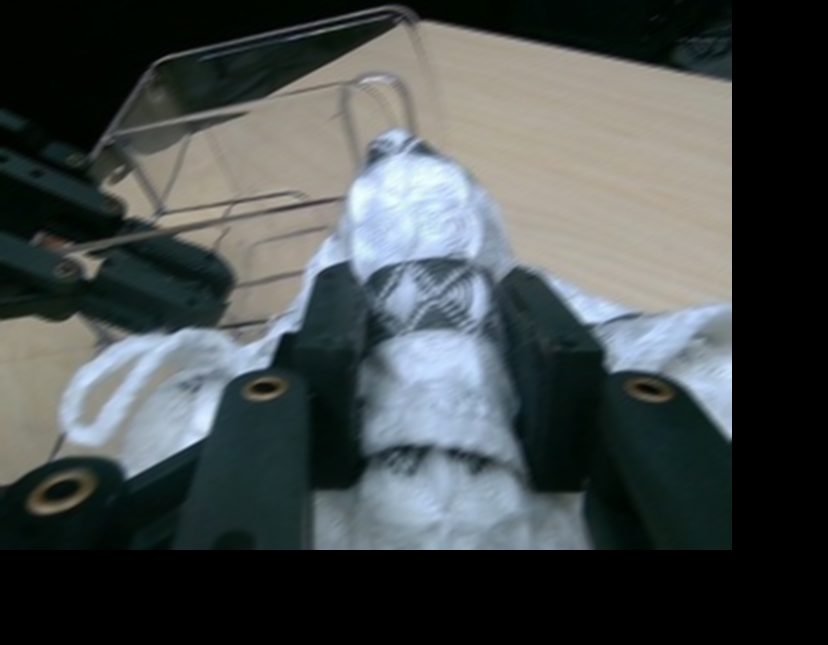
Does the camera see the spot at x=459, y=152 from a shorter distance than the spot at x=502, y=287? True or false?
False.

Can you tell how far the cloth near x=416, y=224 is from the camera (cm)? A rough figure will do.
10 centimetres.

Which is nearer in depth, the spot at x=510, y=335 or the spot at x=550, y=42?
The spot at x=510, y=335.

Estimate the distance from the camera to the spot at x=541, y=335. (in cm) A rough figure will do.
8 centimetres.

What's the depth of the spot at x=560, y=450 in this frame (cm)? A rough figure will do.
8 centimetres.

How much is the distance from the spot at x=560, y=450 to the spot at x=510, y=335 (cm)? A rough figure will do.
2 centimetres.

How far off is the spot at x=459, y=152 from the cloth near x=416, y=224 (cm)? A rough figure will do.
33 centimetres.

